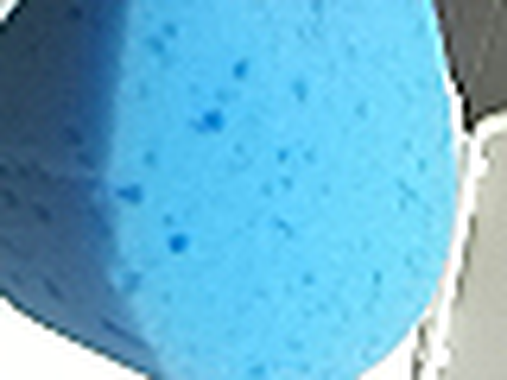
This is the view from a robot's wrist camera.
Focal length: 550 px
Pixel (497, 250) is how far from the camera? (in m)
0.527 meters
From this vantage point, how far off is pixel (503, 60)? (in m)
0.852 meters
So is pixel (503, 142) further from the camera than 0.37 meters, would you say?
yes
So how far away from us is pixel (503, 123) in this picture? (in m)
0.526 meters
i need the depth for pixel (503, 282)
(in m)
0.521 meters
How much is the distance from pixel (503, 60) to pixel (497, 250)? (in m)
0.451 meters
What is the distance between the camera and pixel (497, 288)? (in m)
0.522 meters
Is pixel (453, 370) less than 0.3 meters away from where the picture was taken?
no
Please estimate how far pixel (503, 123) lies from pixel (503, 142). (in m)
0.019 meters
